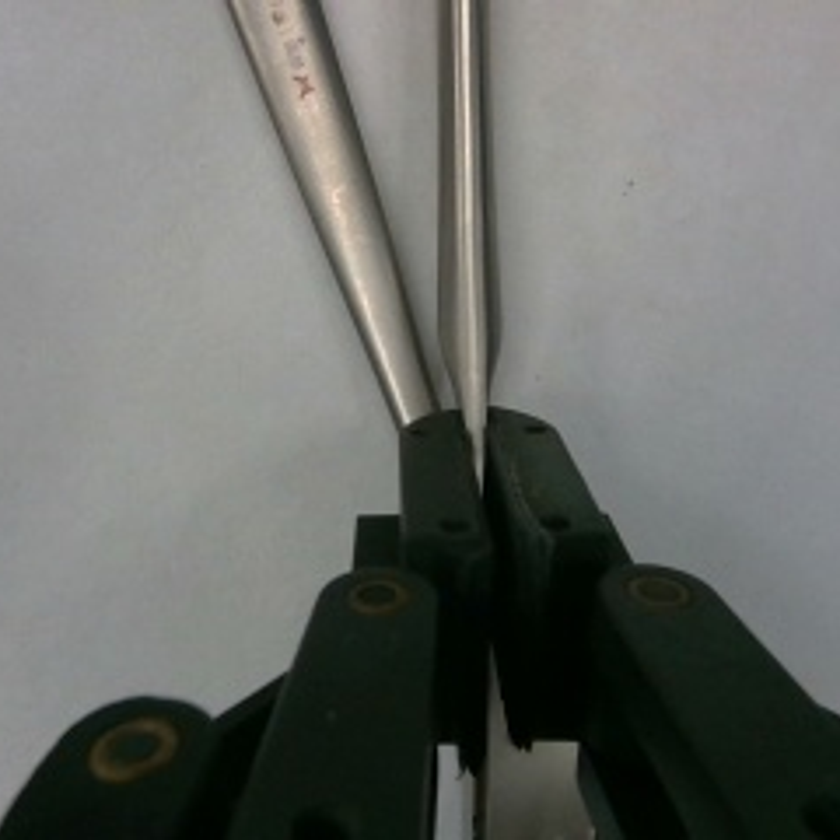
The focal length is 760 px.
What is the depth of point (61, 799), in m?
0.050
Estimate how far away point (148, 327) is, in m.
0.116
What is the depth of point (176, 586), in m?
0.118
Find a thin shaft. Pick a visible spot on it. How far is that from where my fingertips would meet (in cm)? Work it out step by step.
Where the fingertips would meet: at (473, 470), depth ≈ 11.4 cm
Thin shaft: at (271, 43), depth ≈ 11.4 cm
Forward = object depth − fingertip depth = 11.4 − 11.4 = 0.0 cm
Right of the fingertips ≈ -3.0 cm
Down from the fingertips ≈ -6.4 cm
Distance = √(forward² + right² + down²) = √(0.0² + (-3.0)² + (-6.4)²) = 7.1 cm
